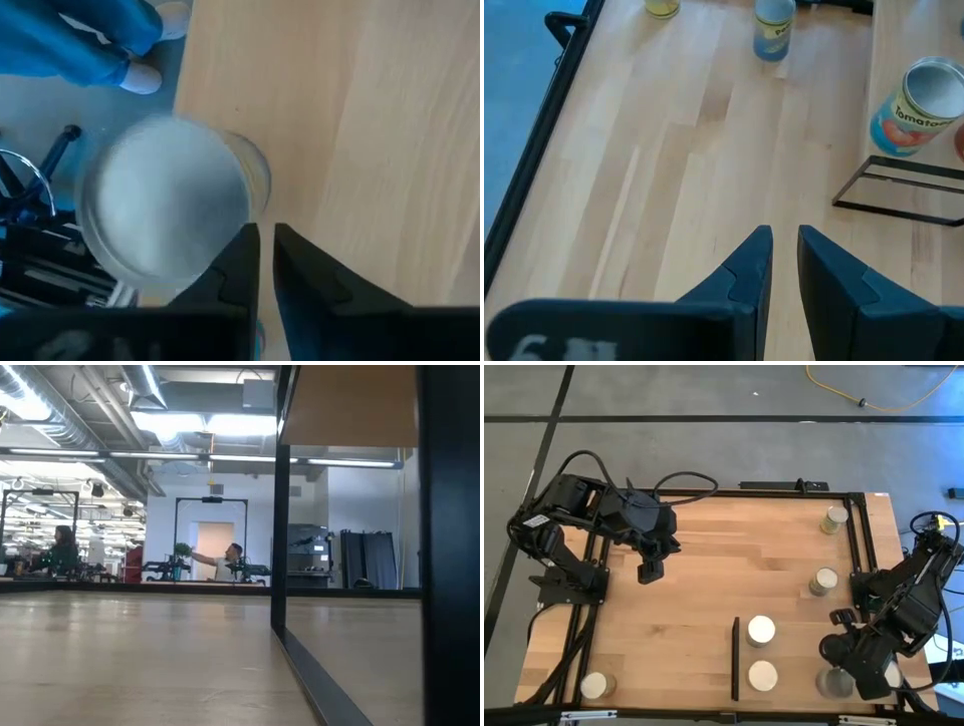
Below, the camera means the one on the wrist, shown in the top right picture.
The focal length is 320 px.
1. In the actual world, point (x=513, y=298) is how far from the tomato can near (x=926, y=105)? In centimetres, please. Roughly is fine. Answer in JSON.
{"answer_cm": 59}
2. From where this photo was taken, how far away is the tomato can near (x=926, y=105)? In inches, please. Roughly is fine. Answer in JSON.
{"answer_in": 11}
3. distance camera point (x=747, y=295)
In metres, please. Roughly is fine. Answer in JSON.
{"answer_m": 0.06}
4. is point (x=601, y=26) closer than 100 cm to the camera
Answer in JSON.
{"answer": true}
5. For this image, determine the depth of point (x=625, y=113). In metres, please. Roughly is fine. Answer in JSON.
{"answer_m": 0.59}
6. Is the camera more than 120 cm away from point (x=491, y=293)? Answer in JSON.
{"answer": false}
